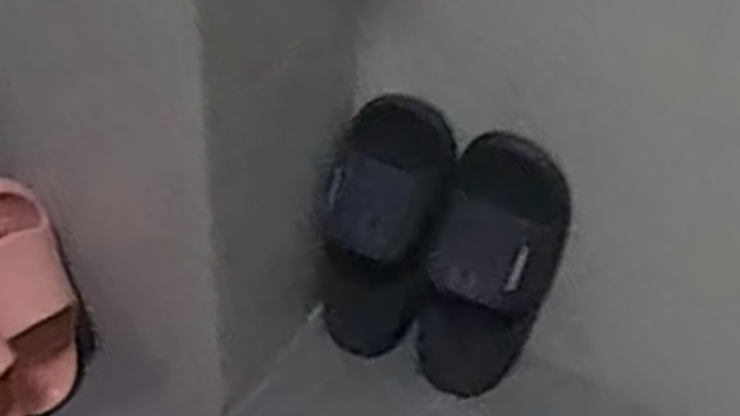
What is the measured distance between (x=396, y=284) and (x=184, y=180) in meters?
0.210

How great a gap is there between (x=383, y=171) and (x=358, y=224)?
54 mm

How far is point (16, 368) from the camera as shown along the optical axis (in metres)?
0.956

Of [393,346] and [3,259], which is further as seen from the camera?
[393,346]

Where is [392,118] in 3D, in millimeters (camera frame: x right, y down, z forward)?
(19, -77, 1003)

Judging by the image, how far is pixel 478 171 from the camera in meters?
0.990

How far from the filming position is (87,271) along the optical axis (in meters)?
1.078

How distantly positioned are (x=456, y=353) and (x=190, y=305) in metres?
0.252

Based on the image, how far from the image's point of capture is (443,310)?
41.46 inches

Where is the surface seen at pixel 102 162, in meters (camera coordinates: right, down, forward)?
(-0.231, -0.039, 1.007)

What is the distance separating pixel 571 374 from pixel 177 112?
41.8 centimetres

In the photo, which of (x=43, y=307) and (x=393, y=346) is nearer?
(x=43, y=307)

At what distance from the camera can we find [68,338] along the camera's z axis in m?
0.990

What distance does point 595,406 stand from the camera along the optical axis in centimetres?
104.7

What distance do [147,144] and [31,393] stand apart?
0.230 m

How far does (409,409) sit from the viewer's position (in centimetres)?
109.9

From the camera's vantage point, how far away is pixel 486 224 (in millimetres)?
1006

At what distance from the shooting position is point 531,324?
40.70 inches

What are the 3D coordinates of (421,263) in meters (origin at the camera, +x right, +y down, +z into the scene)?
(0.046, 0.050, 1.032)

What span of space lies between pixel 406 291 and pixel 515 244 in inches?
4.41
